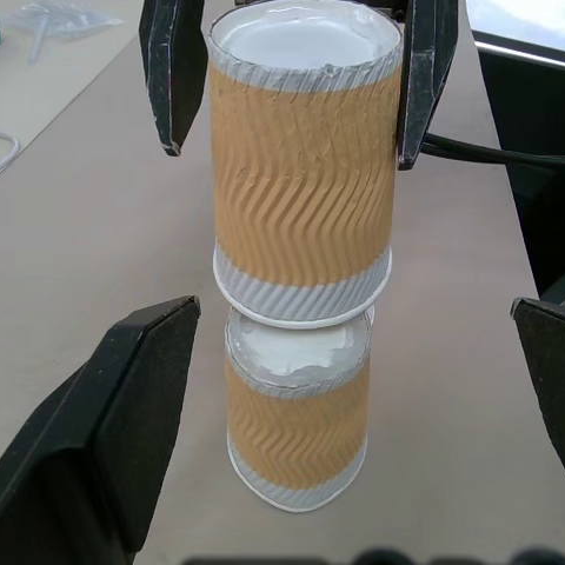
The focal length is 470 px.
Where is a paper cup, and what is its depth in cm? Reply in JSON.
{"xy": [305, 71], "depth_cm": 10.1}
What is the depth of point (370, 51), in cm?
10.9
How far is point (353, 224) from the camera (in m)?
0.13
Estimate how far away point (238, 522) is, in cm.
19.1
